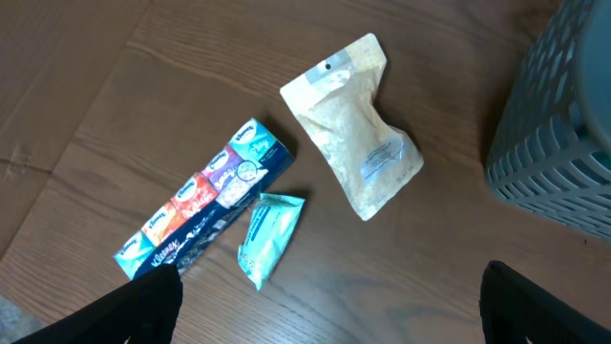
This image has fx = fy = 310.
State the distance between the gripper fingertips and the beige pouch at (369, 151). Give it in cm. -> 32.3 cm
does the colourful tissue pack at (217, 194) fall within 49 cm of gripper tips -> Yep
Give me the depth of the teal packet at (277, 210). Give it in cm. -> 39.8 cm
Does the end effector have to travel left to line up with the teal packet? -> Yep
